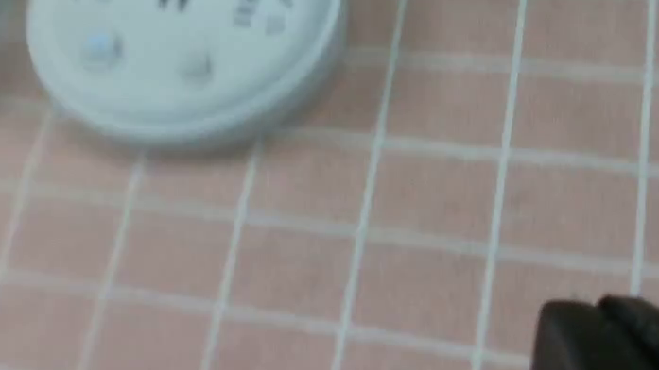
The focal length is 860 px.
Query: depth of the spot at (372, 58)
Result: approximately 354 millimetres
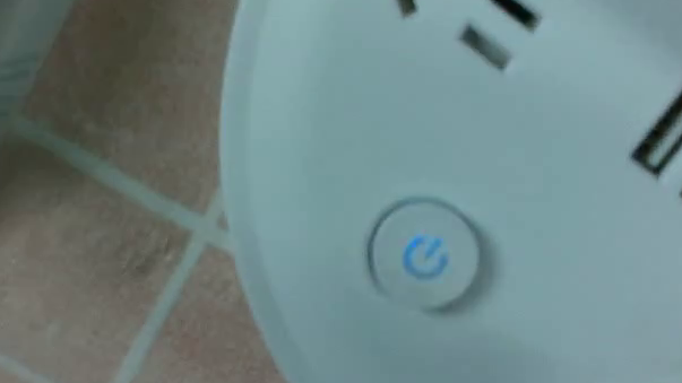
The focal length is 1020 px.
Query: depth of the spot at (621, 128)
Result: approximately 146 millimetres
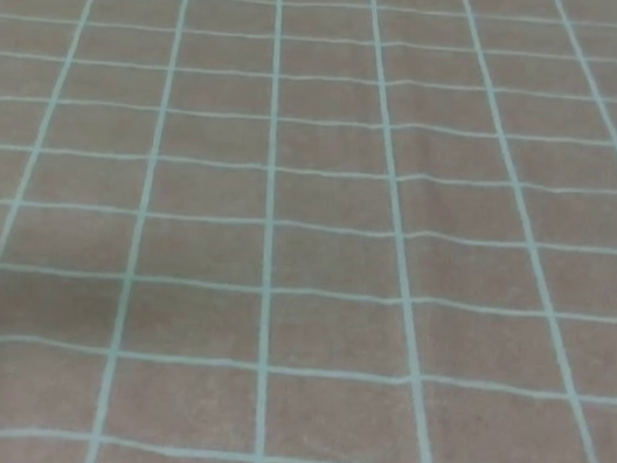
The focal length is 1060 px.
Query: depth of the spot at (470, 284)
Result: approximately 390 millimetres
